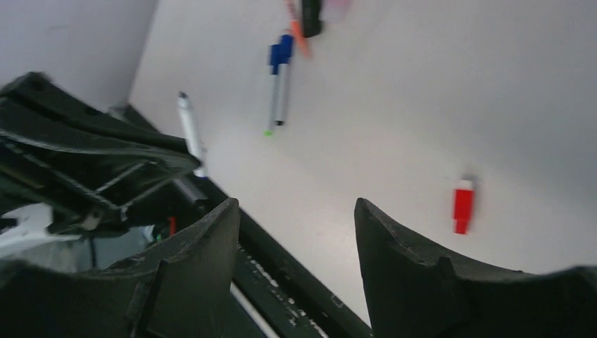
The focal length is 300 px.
Only counting the approach direction, the thin orange pen at [295, 26] is forward of the fingertip plane by 0.264 m.
The lateral move that lines the hand up with the thin orange pen at [295, 26] is 0.004 m to the left.
